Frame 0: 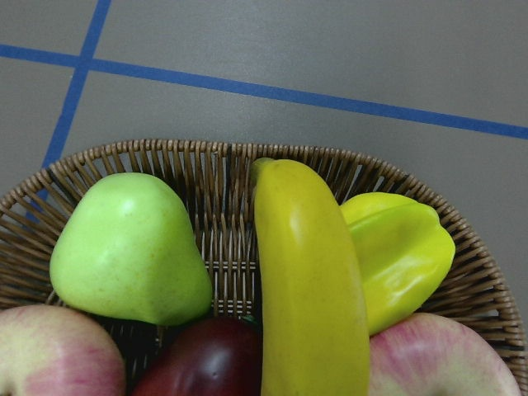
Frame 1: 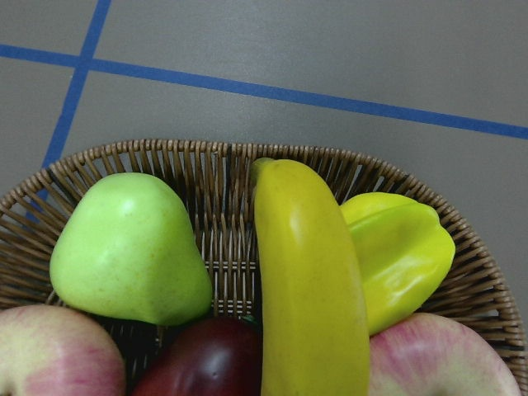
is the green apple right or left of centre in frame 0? left
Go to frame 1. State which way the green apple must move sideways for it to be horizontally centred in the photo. right
